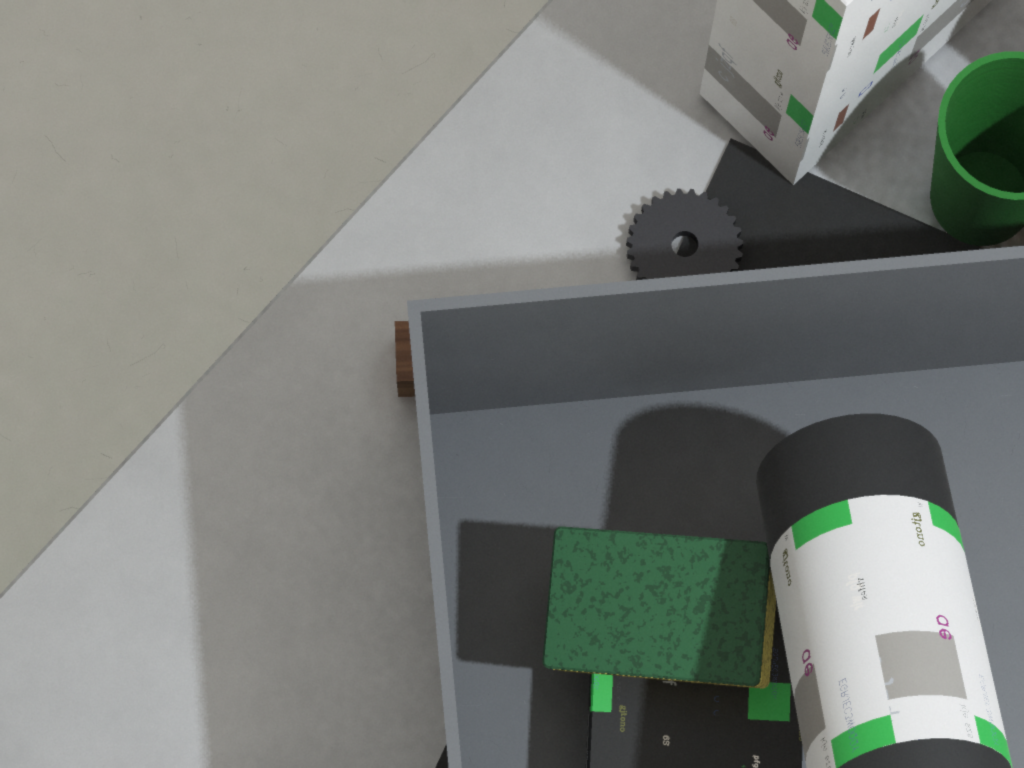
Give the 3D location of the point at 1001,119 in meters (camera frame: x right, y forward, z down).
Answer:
(0.213, 1.390, -0.115)

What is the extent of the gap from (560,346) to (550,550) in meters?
0.116

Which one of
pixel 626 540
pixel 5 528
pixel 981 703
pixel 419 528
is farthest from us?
pixel 5 528

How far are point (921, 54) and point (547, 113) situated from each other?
16.8 cm

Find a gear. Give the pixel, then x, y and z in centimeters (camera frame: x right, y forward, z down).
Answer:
[683,222], at (7.6, 141.1, -7.1)

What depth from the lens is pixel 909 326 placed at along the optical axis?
4.348ft

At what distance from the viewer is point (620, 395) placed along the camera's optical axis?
1.394m

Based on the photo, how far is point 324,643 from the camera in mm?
1372

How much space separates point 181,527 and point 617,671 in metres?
0.213

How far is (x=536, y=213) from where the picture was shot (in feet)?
4.661

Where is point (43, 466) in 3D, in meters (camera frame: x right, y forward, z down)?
(-0.311, 2.120, 0.055)

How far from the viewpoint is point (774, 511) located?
4.152 feet

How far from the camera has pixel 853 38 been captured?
1.268 metres

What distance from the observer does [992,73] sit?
1346 mm

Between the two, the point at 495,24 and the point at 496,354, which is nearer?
the point at 496,354

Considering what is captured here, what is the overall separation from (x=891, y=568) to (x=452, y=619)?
0.231m

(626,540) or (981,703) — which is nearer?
(981,703)

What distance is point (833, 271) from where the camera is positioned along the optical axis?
48.73 inches
